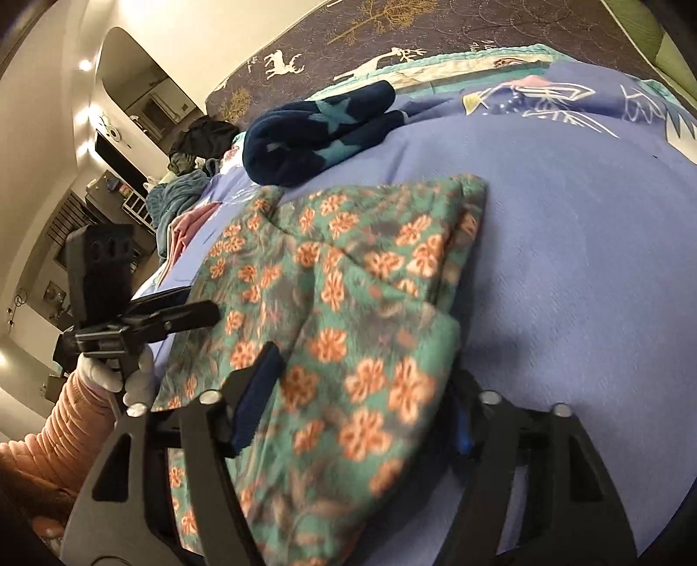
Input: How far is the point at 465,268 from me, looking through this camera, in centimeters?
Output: 12.2 centimeters or so.
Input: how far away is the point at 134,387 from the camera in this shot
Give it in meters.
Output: The point at 134,387 sits about 0.177 meters away.
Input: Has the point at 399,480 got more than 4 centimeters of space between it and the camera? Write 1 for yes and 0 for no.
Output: 1
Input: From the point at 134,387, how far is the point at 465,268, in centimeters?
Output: I'd say 28.9 centimeters.
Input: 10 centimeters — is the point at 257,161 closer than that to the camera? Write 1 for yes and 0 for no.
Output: 0
